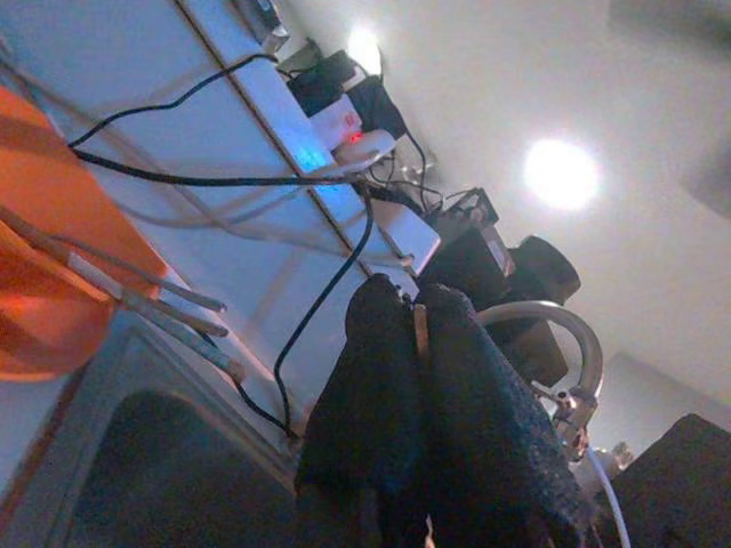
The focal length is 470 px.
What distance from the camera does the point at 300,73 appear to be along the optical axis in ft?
1.640

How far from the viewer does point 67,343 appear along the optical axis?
0.286 metres

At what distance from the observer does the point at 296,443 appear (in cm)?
53.4

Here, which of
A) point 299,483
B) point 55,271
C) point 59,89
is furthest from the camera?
point 59,89

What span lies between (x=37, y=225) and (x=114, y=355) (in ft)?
0.347

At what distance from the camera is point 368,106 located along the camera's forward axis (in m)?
0.535

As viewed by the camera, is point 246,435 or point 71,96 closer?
point 71,96

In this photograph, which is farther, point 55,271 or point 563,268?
point 563,268

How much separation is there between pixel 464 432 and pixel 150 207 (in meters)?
0.451

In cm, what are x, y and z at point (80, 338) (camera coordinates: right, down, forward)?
(-19.0, 4.1, 30.0)

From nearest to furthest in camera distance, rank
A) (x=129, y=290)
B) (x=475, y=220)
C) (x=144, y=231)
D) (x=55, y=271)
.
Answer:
1. (x=55, y=271)
2. (x=129, y=290)
3. (x=144, y=231)
4. (x=475, y=220)

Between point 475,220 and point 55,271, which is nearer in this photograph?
point 55,271

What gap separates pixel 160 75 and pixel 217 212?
0.433ft

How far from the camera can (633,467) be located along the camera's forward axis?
608mm

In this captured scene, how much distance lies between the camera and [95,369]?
307 millimetres

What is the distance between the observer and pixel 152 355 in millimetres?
397

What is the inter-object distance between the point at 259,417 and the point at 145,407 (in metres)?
0.176

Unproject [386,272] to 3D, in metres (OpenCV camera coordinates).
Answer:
(0.019, -0.005, 0.529)

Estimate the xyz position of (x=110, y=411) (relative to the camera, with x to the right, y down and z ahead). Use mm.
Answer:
(-167, 87, 295)

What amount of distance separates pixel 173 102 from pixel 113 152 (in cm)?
6.9

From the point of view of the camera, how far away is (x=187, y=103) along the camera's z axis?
0.419 metres

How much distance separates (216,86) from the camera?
16.89 inches

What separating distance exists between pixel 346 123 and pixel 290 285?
196 mm
